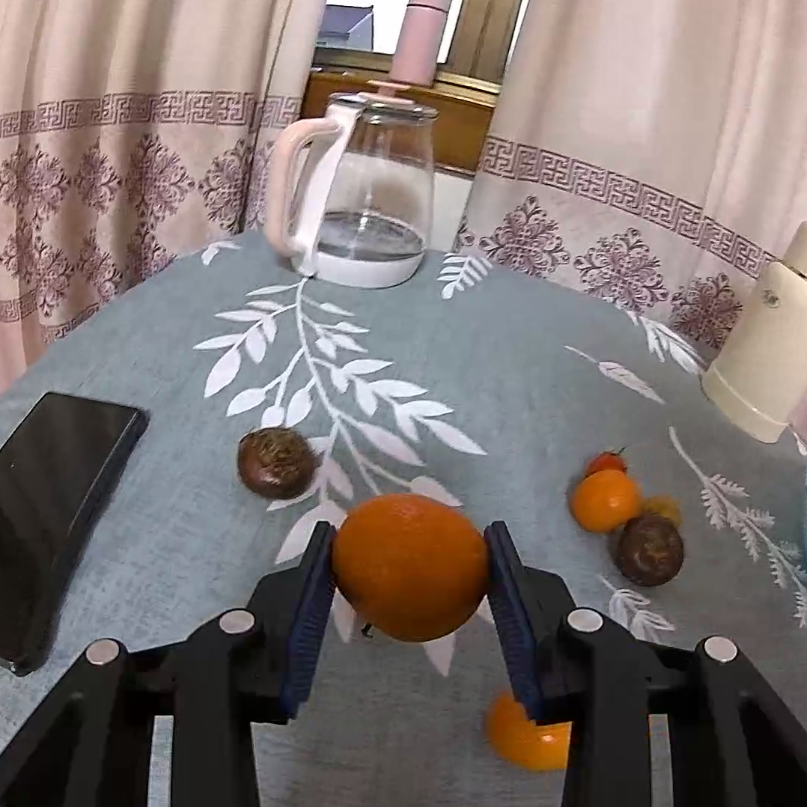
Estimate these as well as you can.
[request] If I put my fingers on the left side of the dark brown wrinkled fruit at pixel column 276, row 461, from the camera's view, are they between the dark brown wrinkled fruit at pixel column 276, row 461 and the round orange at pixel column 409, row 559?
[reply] no
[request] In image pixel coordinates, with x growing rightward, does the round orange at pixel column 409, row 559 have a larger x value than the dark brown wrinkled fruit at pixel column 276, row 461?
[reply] yes
